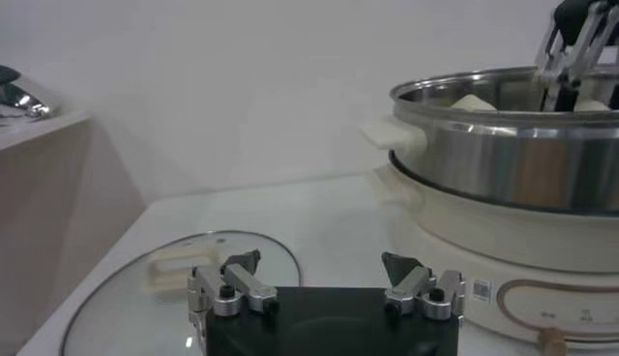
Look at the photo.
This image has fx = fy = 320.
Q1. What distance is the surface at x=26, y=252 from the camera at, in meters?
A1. Close to 0.766 m.

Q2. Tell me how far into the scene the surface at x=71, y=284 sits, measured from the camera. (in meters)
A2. Depth: 0.812 m.

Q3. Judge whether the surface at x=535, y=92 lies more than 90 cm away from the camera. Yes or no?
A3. no

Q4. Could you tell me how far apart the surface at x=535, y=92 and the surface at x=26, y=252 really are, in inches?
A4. Around 42.8 in.

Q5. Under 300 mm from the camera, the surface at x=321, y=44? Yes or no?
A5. no

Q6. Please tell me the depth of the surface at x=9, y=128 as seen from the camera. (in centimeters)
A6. The depth is 51.3 cm.

